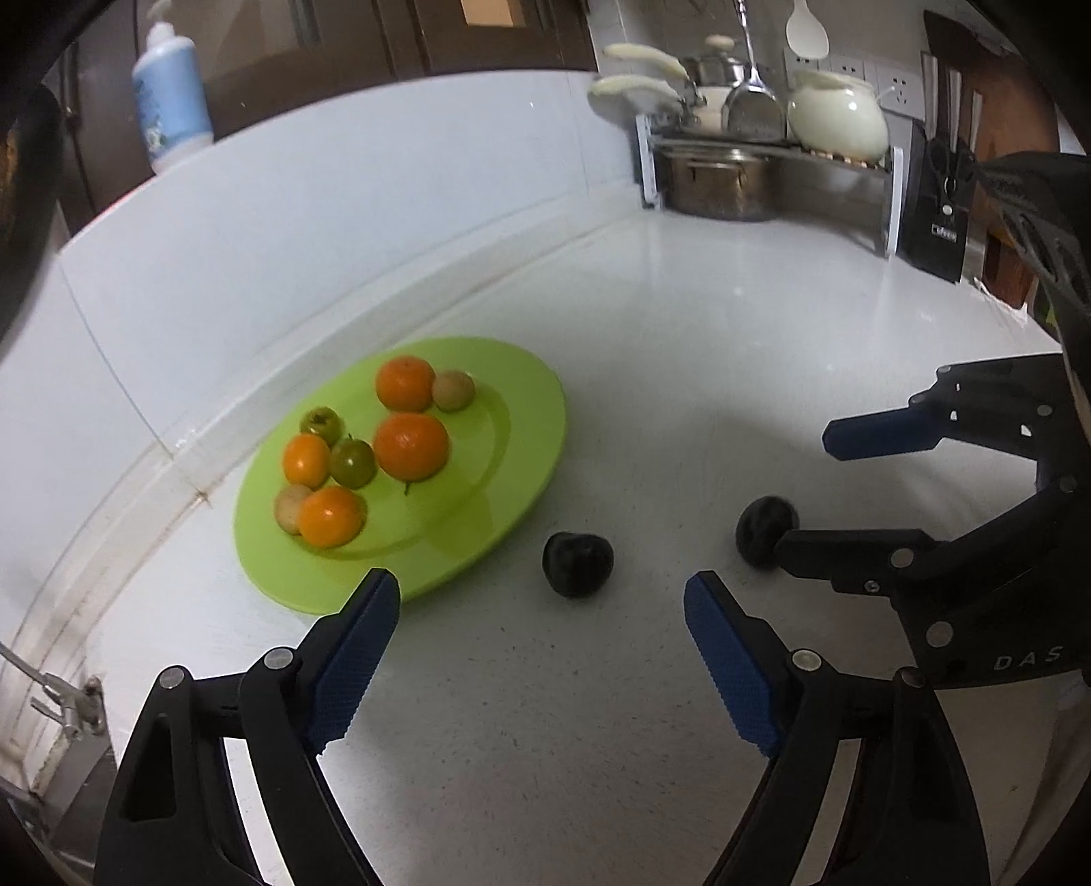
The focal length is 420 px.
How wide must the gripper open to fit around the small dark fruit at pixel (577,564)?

Roughly 2.7 cm

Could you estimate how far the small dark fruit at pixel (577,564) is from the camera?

Roughly 15.5 cm

